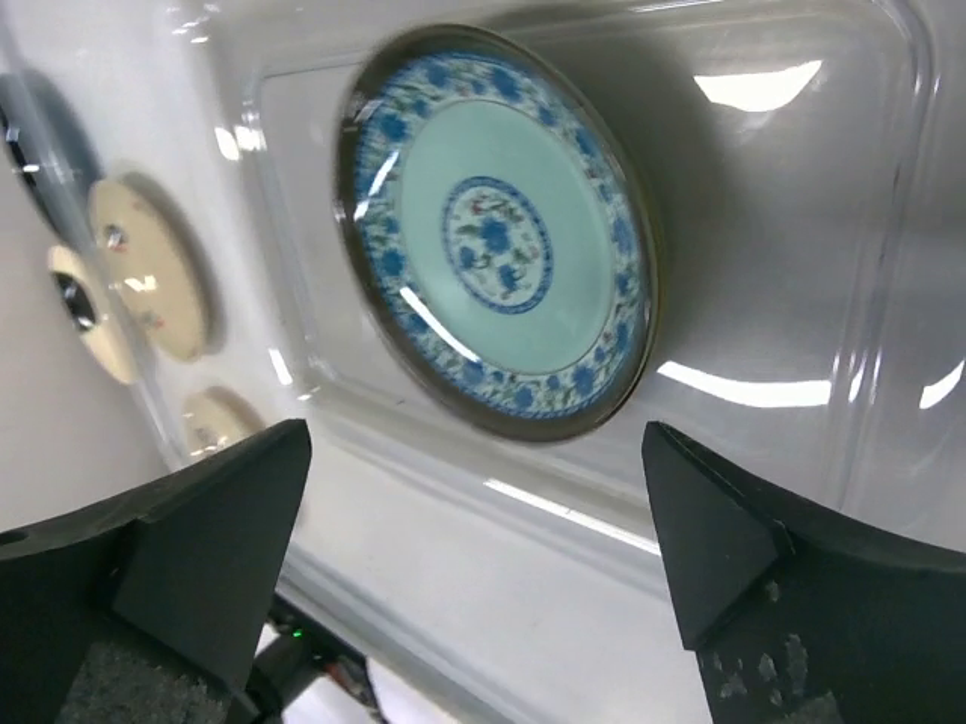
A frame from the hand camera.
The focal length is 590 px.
the yellow plate at (148,264) left-right relation to gripper - left
finger-to-teal plate at (498,227) gap - 10 cm
